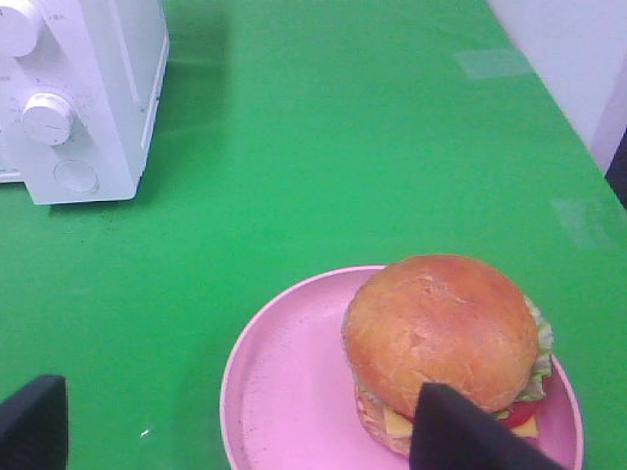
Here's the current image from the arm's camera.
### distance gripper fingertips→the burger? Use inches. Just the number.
7.8

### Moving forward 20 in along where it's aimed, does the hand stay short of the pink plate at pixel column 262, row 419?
Nope.

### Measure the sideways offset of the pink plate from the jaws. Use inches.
right 0.6

